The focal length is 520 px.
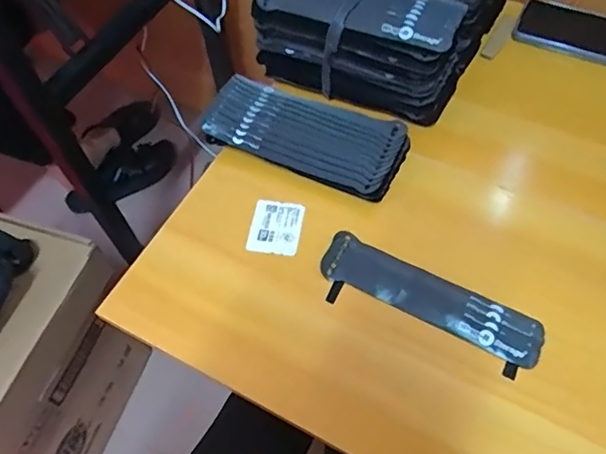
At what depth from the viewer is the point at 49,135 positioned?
0.907m

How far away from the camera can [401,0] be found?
1.676ft

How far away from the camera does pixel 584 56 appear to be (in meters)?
0.615

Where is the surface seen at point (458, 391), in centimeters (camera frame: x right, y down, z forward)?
(12.7, 13.4, 42.3)

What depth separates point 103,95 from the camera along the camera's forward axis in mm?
1168

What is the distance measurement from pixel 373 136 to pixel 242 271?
0.628 feet

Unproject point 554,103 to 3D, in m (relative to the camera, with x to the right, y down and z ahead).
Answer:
(0.285, -0.140, 0.588)

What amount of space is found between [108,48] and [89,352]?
42.9 cm

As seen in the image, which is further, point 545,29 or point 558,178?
point 545,29

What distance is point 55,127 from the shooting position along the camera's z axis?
90.8cm

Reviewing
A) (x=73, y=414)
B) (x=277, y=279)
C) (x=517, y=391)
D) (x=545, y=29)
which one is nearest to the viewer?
(x=517, y=391)

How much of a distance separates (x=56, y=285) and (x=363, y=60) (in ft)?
1.490

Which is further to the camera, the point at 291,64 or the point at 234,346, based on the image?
the point at 291,64

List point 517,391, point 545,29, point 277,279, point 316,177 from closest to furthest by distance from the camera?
1. point 517,391
2. point 277,279
3. point 316,177
4. point 545,29

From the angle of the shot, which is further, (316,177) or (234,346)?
(316,177)

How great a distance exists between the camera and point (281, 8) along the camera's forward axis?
1.731 ft

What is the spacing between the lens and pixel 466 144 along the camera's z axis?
0.567m

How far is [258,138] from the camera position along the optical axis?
1.781 ft

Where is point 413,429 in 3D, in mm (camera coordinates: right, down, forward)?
(89, 163, 416)

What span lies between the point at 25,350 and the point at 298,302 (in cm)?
35.7

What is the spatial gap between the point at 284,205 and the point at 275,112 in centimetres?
10.3

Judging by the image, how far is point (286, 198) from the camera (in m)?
0.528

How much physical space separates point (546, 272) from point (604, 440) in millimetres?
152
